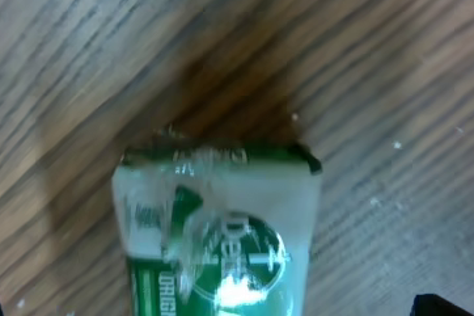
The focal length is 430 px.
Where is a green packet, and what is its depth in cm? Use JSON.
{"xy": [216, 203], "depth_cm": 11.0}
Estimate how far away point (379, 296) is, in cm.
15.3
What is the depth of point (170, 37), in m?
0.124
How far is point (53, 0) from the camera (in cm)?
12.1
